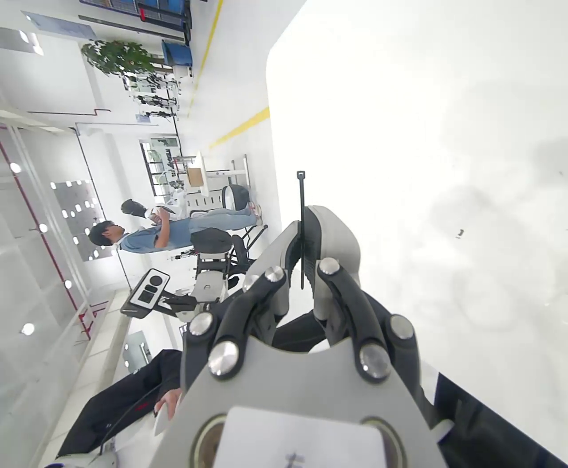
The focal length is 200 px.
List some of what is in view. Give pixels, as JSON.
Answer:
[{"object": "zip tie", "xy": [302, 208]}]

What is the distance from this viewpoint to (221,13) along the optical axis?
2457 mm

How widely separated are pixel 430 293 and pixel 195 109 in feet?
18.587

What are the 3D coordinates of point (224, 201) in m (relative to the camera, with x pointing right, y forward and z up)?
(-1.172, 3.014, 0.260)

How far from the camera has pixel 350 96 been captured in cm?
31.4

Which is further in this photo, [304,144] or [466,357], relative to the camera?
[304,144]

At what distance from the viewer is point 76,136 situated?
4779mm

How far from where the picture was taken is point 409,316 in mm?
299

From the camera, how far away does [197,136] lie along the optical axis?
4885mm

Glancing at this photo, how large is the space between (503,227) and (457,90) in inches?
5.68

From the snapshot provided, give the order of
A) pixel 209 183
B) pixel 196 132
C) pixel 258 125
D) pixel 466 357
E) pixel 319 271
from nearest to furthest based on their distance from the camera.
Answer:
pixel 319 271
pixel 466 357
pixel 258 125
pixel 209 183
pixel 196 132

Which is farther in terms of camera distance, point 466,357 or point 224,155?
point 224,155

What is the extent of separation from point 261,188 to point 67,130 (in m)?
5.815

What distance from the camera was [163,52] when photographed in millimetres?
3736

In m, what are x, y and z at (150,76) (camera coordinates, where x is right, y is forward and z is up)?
(-3.422, 4.504, 3.231)

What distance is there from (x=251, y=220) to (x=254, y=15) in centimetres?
206.5

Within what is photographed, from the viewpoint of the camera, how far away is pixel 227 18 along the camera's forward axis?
231.4 centimetres

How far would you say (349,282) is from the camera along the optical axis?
0.269 feet
